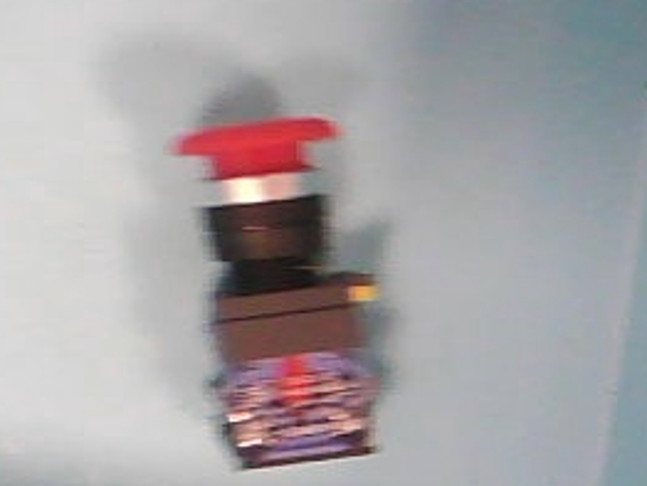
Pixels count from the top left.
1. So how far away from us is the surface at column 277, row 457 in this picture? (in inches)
about 10.6 inches
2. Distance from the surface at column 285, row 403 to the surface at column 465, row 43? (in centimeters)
about 10.1 centimeters
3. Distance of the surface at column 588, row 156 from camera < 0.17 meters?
nope
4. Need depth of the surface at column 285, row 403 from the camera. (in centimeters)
about 26.8 centimeters
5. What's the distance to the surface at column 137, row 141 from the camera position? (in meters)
about 0.293 meters
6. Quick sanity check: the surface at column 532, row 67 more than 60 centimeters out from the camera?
nope
